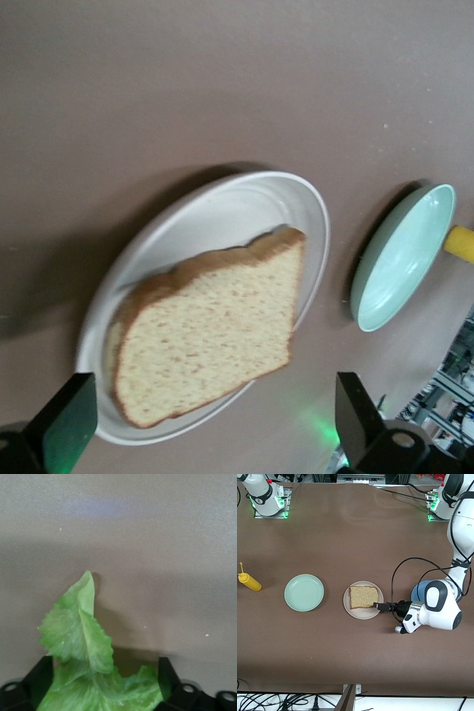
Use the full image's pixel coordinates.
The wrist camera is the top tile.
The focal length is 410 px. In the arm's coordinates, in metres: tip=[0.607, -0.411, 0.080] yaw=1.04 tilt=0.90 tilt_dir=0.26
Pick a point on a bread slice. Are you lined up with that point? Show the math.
Bread slice: pixel (209, 328)
Where the gripper would land if it went straight down: (122, 282)
Gap right in the picture ≈ 0.041 m
Gap up in the picture ≈ -0.062 m
Picture right, in the arm's axes = (cos(yaw), sin(yaw)) = (cos(1.04), sin(1.04)) = (0.506, 0.862)
Picture up, in the arm's axes = (-sin(yaw), cos(yaw)) = (-0.862, 0.506)
Move = gap right · picture right + gap up · picture up = 0.041 · (0.506, 0.862) + (-0.062) · (-0.862, 0.506) = (0.074, 0.004) m
Target = tip + move = (0.607, -0.411) + (0.074, 0.004) = (0.681, -0.407) m
Distance to move = √(0.074² + 0.004²) = 0.074 m
Lined up (within 0.02 m)? 0.074 ≥ 0.02, so no
